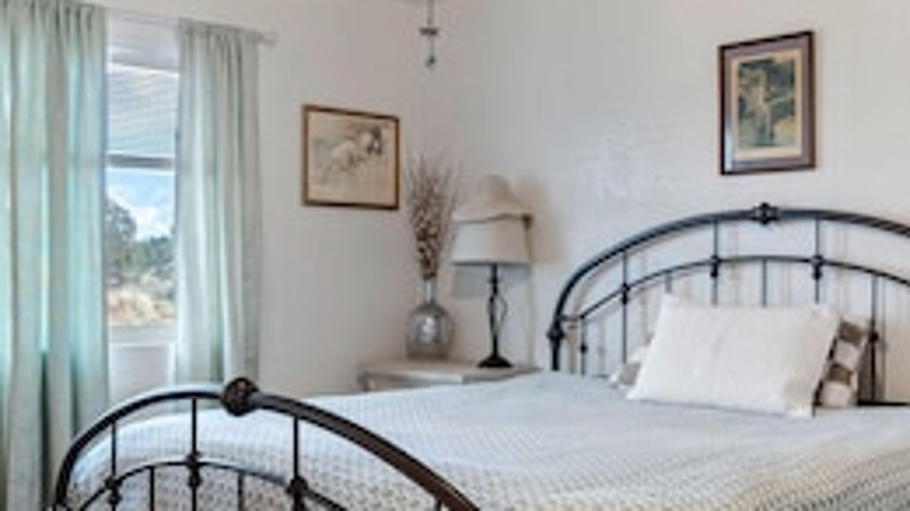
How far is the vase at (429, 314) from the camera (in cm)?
509.0
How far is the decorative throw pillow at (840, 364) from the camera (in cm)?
350.4
